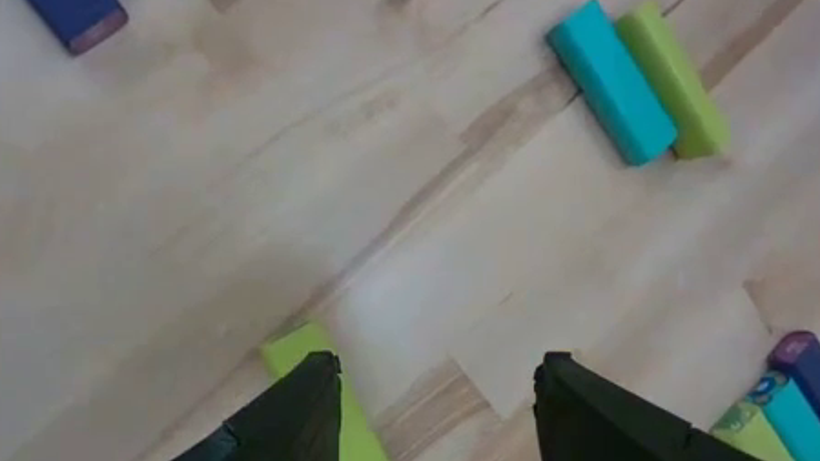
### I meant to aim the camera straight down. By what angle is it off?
19°

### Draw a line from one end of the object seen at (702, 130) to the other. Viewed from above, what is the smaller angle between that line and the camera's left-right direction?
53°

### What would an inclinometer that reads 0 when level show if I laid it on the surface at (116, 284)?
0°

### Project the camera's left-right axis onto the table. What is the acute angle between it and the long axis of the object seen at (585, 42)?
52°

